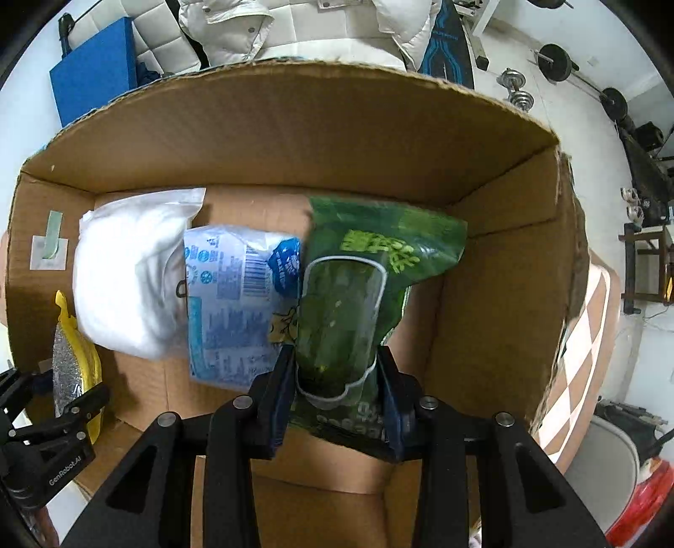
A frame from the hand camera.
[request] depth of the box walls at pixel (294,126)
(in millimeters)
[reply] 85 mm.
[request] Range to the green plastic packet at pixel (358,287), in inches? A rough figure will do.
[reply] 4 in.
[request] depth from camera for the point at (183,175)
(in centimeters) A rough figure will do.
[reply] 13 cm.
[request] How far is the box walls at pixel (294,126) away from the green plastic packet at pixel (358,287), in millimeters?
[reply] 66 mm.
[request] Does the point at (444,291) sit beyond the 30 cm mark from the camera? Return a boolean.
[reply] False
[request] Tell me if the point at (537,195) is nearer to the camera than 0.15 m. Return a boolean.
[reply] True
